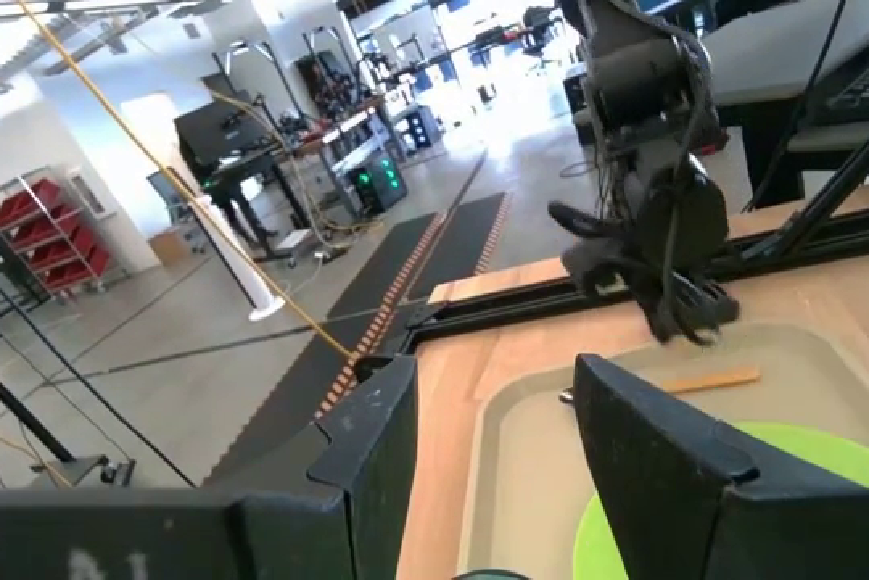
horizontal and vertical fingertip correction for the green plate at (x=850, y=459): 0.294 m to the right, then 0.195 m down
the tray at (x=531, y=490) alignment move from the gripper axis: 0.067 m to the right, then 0.285 m down
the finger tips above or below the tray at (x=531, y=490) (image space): above
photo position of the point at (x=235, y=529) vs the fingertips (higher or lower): lower
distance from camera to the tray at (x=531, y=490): 0.490 m
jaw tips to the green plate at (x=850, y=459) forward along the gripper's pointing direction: 0.229 m
